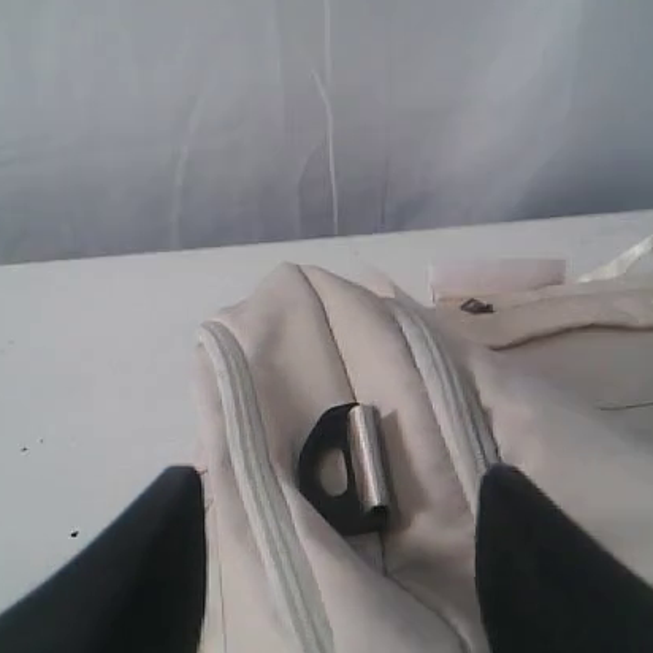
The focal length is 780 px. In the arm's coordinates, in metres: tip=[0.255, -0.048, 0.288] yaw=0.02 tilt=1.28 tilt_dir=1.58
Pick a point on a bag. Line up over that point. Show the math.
Bag: pixel (636, 395)
Spot straight below the gripper: below the picture
Offset right in the picture ≈ 0.175 m
Offset up in the picture ≈ 0.244 m
Picture right, in the arm's axes = (cos(yaw), sin(yaw)) = (cos(0.02), sin(0.02)) = (1.000, 0.020)
Picture up, in the arm's axes = (-sin(yaw), cos(yaw)) = (-0.020, 1.000)
Move = offset right × picture right + offset up × picture up = 0.175 × (1.000, 0.020) + 0.244 × (-0.020, 1.000) = (0.170, 0.247) m
Goal = tip + move = (0.255, -0.048) + (0.170, 0.247) = (0.425, 0.199) m
Distance to move = √(0.170² + 0.247²) = 0.300 m
Lined up before the move (within 0.02 m)? 0.300 ≥ 0.02, so no
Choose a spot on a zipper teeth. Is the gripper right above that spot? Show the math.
Zipper teeth: pixel (262, 495)
Spot straight below the gripper: below the picture
Offset right in the picture ≈ -0.021 m
Offset up in the picture ≈ 0.098 m
Picture right, in the arm's axes = (cos(yaw), sin(yaw)) = (cos(0.02), sin(0.02)) = (1.000, 0.020)
Picture up, in the arm's axes = (-sin(yaw), cos(yaw)) = (-0.020, 1.000)
Move = offset right × picture right + offset up × picture up = -0.021 × (1.000, 0.020) + 0.098 × (-0.020, 1.000) = (-0.023, 0.098) m
Goal = tip + move = (0.255, -0.048) + (-0.023, 0.098) = (0.232, 0.050) m
Distance to move = √((-0.023)² + 0.098²) = 0.101 m
Lined up (within 0.02 m)? 0.101 ≥ 0.02, so no
